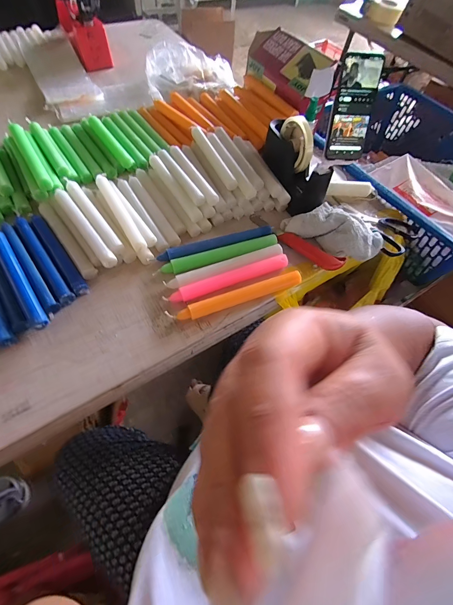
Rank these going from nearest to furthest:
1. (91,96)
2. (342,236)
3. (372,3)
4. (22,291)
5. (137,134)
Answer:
(22,291) < (342,236) < (137,134) < (91,96) < (372,3)

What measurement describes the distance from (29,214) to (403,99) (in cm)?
107.0

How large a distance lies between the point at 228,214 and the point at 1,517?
86.4cm

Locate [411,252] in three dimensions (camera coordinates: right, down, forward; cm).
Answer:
(40.0, -10.8, 61.2)

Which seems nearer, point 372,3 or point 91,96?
point 91,96

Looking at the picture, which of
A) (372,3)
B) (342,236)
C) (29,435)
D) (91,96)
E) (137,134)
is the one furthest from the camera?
(372,3)

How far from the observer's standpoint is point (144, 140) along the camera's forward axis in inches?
24.96

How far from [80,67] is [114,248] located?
0.707 meters

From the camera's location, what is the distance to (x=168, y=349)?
41.3 centimetres

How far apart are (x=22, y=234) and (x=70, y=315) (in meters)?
0.176

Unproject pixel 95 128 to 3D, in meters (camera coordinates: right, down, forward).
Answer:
(-0.285, -0.377, 0.613)

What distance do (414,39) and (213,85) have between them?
1.115 meters

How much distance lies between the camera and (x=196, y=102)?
28.04 inches

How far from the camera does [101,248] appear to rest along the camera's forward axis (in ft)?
1.441

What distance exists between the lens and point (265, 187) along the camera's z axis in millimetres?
545

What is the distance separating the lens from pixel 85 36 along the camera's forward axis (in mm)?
758

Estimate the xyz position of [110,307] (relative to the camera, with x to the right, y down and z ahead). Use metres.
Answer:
(-0.177, 0.008, 0.432)

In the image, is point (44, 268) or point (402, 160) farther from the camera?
point (402, 160)

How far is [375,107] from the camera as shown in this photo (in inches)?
36.91

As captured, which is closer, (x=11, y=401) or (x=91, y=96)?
(x=11, y=401)

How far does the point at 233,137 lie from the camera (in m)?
0.616

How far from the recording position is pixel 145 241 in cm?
46.2

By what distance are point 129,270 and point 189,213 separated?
0.489 feet
